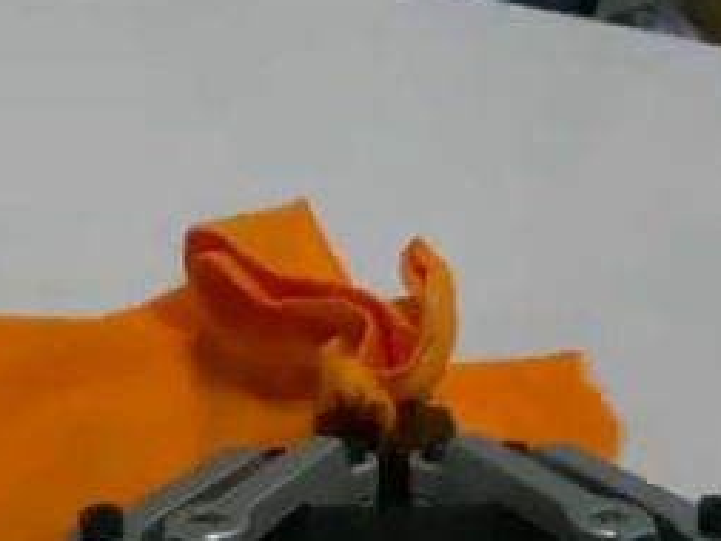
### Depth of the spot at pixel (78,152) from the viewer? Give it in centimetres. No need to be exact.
43 cm

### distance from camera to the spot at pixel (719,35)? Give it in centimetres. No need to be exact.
210 cm

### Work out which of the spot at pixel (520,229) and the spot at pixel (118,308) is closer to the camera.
the spot at pixel (118,308)

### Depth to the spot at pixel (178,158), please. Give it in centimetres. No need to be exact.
45 cm

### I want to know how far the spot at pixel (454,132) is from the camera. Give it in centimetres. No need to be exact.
53 cm

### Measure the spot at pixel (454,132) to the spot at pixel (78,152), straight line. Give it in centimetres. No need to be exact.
21 cm

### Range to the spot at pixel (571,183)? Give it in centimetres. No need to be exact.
53 cm

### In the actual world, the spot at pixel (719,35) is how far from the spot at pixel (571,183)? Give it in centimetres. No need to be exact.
178 cm

